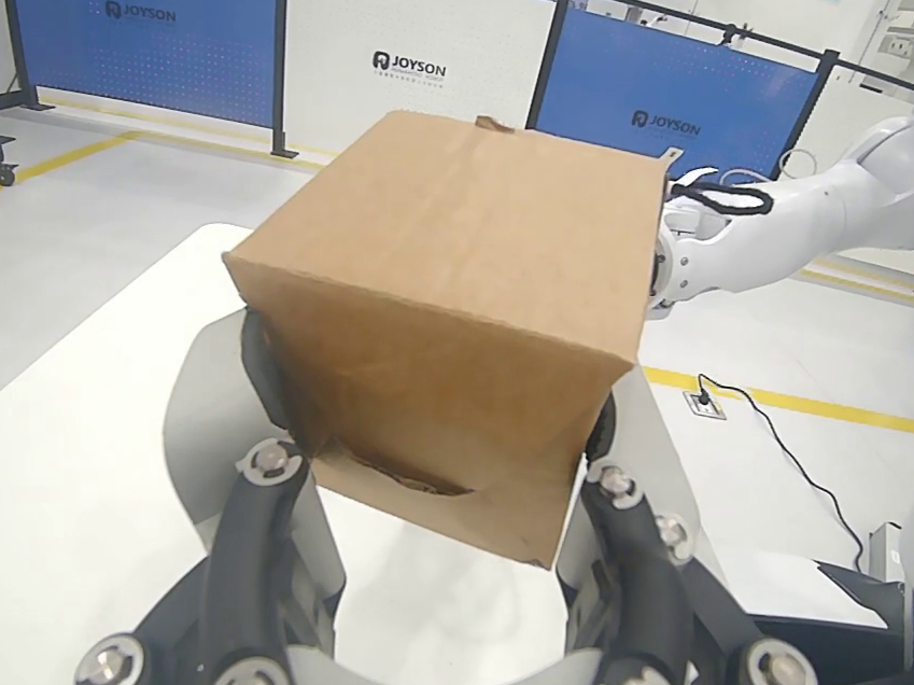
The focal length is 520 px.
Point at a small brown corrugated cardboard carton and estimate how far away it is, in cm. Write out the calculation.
Pixel: (450, 294)
Endpoints: (231, 275), (626, 369)
Size in the image = sqrt((626 - 231)**2 + (369 - 275)**2) = 406 px
True size ~ 7.5 cm
Distance = focal length * true size / size in the image = 520 * 7.5 / 406 = 9.6 cm
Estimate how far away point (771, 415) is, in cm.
177.4
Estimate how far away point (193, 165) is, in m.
2.64
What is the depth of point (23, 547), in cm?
29.9
